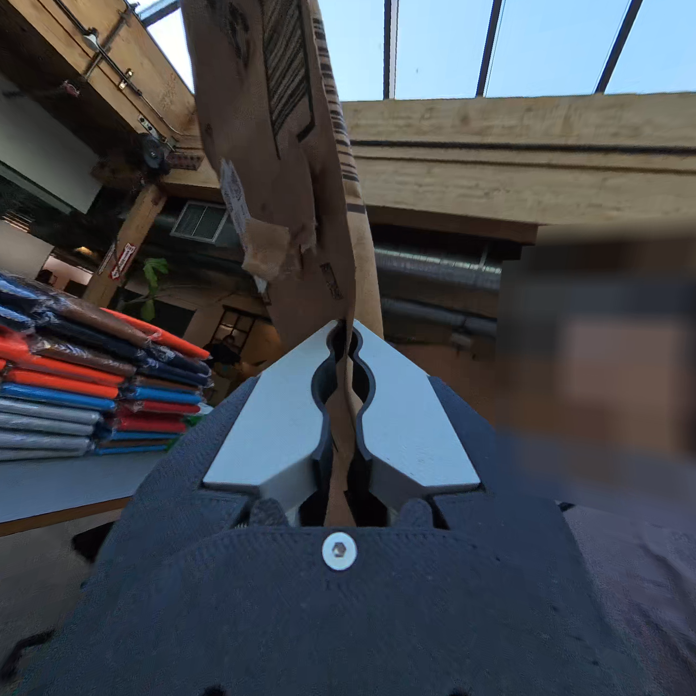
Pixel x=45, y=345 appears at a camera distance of 75 centimetres.
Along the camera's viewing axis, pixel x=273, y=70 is 13 centimetres out.
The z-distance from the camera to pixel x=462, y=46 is 241 centimetres.
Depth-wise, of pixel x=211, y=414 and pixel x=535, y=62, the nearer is pixel x=211, y=414.
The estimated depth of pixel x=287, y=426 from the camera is 8 centimetres.
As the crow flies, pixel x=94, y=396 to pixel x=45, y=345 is 22 centimetres.
